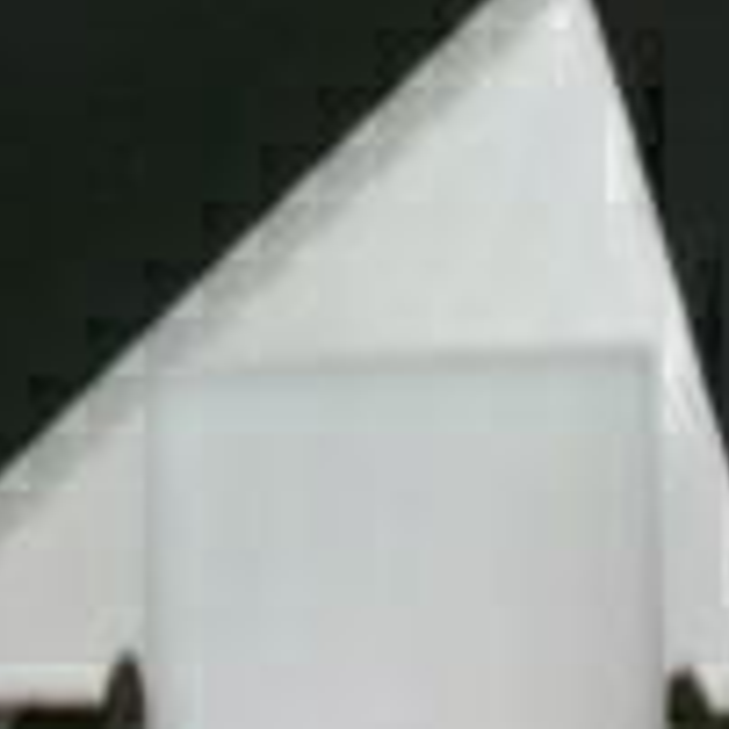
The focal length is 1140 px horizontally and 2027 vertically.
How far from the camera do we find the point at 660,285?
5.69 inches

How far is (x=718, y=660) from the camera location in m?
0.15

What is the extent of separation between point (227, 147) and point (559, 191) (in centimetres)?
5.0

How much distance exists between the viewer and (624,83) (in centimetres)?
16.9

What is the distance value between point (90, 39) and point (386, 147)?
1.92 inches

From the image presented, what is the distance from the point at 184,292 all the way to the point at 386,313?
39 millimetres

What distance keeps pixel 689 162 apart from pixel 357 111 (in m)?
0.05

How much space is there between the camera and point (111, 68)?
16.2 centimetres

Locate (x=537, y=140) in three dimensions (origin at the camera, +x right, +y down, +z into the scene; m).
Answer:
(0.021, -0.016, 0.141)

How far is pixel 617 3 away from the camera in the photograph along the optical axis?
0.550 ft

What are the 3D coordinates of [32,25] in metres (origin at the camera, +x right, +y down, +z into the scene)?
(-0.048, -0.027, 0.160)

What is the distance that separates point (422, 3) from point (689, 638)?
0.201 ft

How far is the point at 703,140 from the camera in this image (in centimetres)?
17.2

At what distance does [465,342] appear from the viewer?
143mm

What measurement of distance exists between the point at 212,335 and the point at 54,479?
0.071ft

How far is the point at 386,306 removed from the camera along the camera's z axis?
0.14 metres

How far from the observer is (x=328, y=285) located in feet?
0.46

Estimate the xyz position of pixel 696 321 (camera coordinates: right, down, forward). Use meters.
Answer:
(0.050, -0.004, 0.175)
